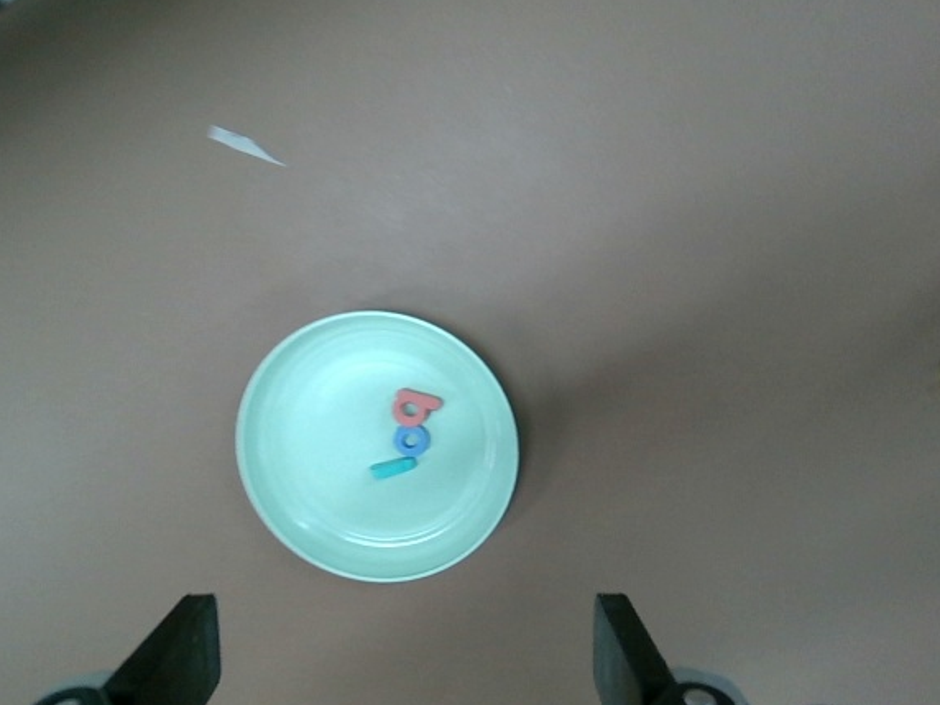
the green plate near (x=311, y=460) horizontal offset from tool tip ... 9.1 cm left
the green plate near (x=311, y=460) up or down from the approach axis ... down
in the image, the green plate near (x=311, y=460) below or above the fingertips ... above
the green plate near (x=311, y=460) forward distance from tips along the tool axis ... 30.2 cm
